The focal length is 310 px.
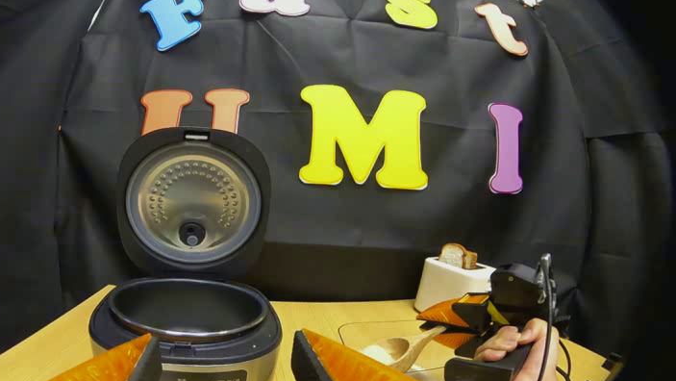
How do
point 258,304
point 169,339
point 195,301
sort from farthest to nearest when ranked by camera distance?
point 195,301, point 258,304, point 169,339

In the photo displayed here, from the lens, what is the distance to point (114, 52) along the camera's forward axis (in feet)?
2.349

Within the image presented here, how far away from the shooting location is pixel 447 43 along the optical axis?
32.38 inches

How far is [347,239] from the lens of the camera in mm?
785

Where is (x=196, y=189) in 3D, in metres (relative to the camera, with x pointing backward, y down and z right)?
(-0.384, -0.004, -0.192)

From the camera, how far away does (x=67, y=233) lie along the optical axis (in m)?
0.619

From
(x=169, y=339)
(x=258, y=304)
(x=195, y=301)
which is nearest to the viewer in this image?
(x=169, y=339)

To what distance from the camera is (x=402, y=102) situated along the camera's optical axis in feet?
2.616

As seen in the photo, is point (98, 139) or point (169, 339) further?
point (98, 139)

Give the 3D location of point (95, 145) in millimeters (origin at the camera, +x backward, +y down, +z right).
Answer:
(-659, -164, -673)

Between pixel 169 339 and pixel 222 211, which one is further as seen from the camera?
pixel 222 211

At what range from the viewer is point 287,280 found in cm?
77.2

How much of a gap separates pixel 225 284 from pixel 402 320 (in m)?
0.479

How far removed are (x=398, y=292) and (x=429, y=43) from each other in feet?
2.737

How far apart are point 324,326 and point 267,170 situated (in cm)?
43.1

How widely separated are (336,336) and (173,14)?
1170 mm

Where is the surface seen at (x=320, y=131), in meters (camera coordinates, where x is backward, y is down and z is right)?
(-0.783, -0.173, -0.039)

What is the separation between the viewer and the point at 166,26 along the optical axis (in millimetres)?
767

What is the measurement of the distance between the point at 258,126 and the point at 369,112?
302mm

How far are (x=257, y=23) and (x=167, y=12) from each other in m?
0.337

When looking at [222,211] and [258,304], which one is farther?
[222,211]

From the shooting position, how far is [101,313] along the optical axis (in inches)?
8.71

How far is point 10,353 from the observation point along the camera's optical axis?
0.554 ft
